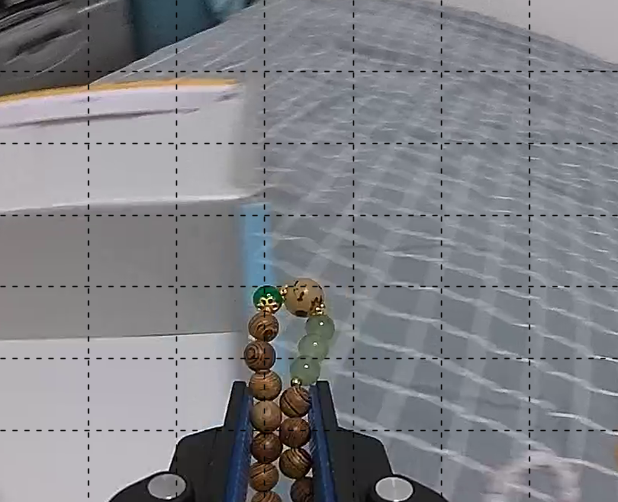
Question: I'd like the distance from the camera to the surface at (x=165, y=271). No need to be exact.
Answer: 12 in

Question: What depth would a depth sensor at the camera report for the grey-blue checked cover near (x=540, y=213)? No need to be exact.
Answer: 21 in

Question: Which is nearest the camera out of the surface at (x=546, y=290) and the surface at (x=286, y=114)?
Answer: The surface at (x=546, y=290)

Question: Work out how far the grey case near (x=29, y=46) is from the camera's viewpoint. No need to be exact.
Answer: 26 in

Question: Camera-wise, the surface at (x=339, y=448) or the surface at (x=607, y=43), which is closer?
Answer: The surface at (x=339, y=448)

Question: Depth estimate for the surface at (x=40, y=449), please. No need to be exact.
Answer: 10 in

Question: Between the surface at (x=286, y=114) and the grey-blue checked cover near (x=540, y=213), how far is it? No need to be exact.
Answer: 14 in

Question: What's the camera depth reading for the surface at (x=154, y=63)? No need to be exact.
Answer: 31 in

